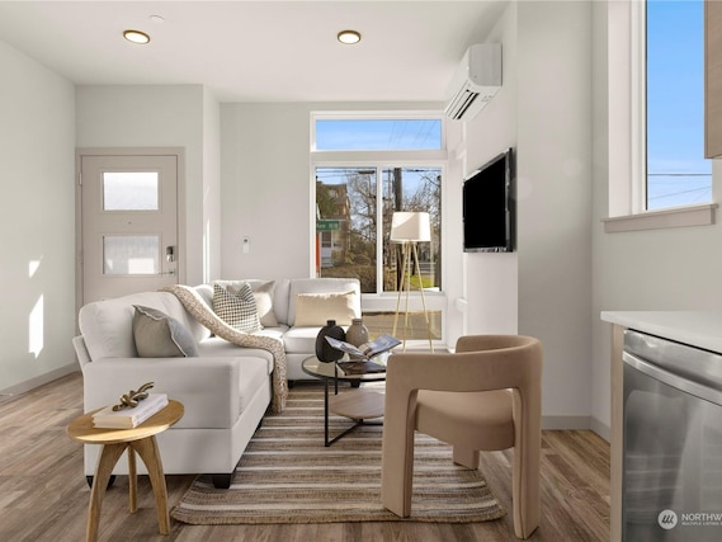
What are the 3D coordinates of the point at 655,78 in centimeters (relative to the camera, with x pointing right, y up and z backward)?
(154, 101, -246)

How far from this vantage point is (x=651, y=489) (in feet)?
3.53

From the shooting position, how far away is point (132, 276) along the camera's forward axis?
451cm

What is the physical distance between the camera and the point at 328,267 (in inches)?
201

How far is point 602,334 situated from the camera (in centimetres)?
275

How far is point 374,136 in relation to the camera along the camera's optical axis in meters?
5.09

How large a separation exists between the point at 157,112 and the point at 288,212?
1.61 m

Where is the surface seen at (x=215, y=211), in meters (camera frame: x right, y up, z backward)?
(-1.54, 0.63, -4.80)

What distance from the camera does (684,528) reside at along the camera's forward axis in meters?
0.96

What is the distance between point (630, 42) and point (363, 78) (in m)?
2.31

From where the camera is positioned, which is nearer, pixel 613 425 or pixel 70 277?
pixel 613 425

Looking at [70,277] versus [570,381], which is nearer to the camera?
[570,381]

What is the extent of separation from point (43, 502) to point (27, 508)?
2.5 inches

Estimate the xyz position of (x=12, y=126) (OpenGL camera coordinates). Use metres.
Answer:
(-2.78, 1.15, -3.57)

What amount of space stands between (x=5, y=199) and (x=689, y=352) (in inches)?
171

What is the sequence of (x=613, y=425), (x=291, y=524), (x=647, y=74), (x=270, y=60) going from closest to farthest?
1. (x=613, y=425)
2. (x=291, y=524)
3. (x=647, y=74)
4. (x=270, y=60)

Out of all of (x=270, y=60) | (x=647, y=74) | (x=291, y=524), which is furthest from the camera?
(x=270, y=60)

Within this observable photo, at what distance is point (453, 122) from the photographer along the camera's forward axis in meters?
4.88

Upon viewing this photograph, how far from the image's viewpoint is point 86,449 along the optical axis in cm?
200

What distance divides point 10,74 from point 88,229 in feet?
4.81

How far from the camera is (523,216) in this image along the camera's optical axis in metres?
2.87

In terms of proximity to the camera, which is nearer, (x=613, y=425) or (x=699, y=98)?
(x=613, y=425)

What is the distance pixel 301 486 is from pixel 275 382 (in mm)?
1052
